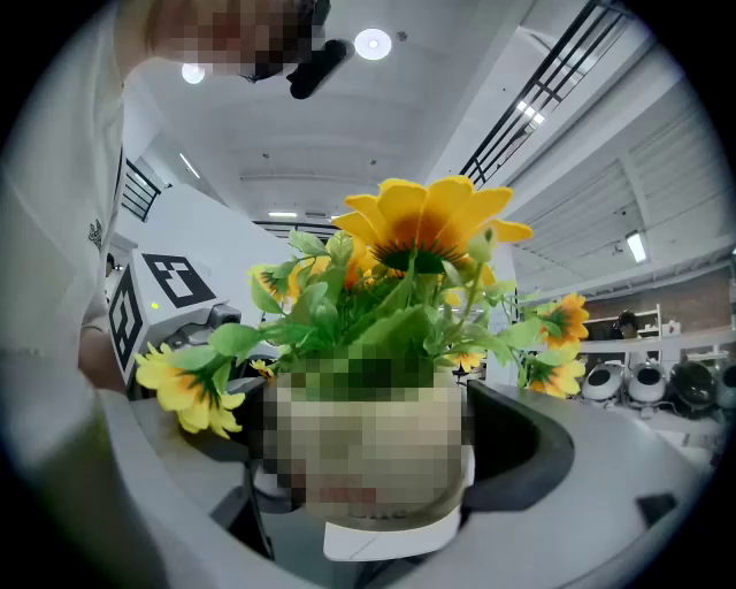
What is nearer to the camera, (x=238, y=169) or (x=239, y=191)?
(x=238, y=169)

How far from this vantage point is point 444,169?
3.08 metres

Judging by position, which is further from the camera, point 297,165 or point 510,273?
point 297,165

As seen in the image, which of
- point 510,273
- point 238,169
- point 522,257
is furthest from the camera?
point 238,169

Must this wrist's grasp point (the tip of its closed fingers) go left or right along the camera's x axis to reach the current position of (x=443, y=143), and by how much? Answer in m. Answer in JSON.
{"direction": "right", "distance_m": 1.660}

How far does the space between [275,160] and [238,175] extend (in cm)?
153.4

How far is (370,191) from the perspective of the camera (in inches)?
202.70

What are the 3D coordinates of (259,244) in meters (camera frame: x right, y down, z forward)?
(-1.489, -0.658, 2.095)

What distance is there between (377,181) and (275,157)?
3.04 m

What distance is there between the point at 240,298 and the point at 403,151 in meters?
4.66

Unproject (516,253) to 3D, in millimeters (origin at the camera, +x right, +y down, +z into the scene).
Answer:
(2367, -625, 2248)

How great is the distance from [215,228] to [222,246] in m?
0.45

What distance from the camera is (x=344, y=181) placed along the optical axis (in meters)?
4.79

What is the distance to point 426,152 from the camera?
3.45 meters

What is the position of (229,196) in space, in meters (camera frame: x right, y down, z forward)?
(-5.114, -3.552, 4.874)

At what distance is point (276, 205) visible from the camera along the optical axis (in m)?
5.72

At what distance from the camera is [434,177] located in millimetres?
3464

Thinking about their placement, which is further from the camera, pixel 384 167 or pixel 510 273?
pixel 384 167

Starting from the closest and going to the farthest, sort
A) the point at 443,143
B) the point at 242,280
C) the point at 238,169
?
the point at 242,280, the point at 443,143, the point at 238,169

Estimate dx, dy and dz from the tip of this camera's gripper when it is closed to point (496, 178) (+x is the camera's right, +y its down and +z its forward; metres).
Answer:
(1.233, -1.149, 1.163)

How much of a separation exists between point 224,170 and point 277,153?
2040 mm

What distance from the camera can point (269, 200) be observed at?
5.43 meters

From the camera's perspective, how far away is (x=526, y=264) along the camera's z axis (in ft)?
7.80

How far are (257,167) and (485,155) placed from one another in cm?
574.3

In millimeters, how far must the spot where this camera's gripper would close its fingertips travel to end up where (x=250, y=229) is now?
2854

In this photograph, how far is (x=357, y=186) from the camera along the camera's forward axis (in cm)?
499.5
